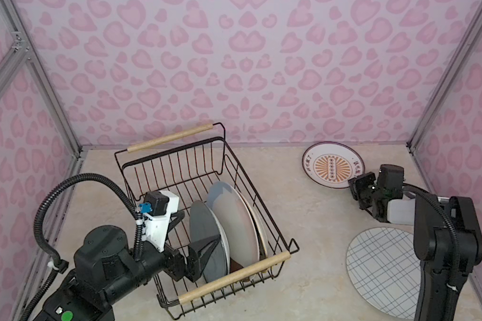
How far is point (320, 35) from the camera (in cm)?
97.4
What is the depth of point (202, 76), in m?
1.062
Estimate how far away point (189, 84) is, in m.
1.079
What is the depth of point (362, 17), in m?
0.930
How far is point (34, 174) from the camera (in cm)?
103.5
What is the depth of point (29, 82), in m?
0.999
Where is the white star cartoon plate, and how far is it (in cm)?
(258, 229), 78.5 cm
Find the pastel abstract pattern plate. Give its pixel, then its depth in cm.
(244, 244), 84.1 cm
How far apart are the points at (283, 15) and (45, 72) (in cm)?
69.0
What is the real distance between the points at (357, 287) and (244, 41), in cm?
71.8
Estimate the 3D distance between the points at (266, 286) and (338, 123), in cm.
61.4
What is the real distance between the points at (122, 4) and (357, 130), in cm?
83.5
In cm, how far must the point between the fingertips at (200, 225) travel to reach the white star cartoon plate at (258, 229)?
18.2
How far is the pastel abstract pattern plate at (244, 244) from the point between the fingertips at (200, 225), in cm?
22.4
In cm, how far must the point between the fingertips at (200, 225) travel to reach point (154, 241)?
10.9
